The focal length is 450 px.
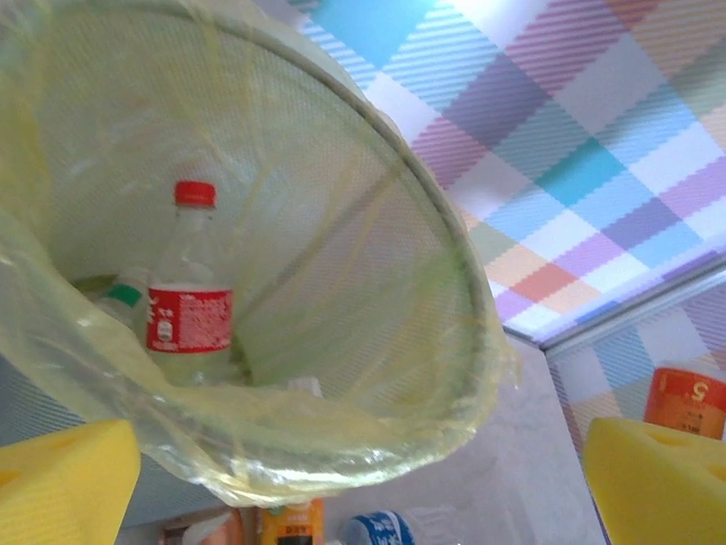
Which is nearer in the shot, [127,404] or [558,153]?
[127,404]

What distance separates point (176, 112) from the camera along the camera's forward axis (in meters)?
0.287

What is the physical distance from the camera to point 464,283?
0.284m

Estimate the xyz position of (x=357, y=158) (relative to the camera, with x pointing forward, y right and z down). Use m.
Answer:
(0.328, 0.001, -0.085)

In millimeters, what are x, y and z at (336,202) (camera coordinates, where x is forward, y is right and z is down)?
(350, -16, -56)

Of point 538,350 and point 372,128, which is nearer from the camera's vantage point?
point 372,128

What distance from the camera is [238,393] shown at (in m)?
0.155

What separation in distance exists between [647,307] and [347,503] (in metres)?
0.684

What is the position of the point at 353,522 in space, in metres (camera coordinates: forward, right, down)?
(0.416, -0.003, 0.234)

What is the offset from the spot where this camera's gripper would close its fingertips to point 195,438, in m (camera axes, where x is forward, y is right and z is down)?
(0.029, -0.045, 0.010)

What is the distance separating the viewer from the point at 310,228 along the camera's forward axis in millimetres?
368

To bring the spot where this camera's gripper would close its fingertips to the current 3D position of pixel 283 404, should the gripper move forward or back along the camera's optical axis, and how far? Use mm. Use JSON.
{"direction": "forward", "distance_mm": 67}

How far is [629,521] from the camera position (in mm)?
79

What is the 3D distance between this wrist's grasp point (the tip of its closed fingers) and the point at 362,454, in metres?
0.068

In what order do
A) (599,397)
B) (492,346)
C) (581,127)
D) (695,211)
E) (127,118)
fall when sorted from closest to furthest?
(492,346) → (127,118) → (581,127) → (695,211) → (599,397)

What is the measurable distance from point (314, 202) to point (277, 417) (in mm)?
231

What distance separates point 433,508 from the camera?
20.78 inches

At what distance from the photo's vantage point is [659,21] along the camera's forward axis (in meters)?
0.432

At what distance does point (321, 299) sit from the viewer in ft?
1.245

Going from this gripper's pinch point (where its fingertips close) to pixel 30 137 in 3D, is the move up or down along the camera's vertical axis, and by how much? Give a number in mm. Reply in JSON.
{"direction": "up", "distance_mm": 97}

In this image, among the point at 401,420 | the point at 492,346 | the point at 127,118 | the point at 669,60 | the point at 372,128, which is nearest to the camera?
the point at 401,420

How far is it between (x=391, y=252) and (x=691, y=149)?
48.7 centimetres

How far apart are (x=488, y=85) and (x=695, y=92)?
244 millimetres

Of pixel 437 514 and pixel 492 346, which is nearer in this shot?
pixel 492 346

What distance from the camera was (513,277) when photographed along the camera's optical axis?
0.759m

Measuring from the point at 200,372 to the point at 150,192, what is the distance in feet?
0.457

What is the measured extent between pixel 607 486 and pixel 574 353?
0.949 metres
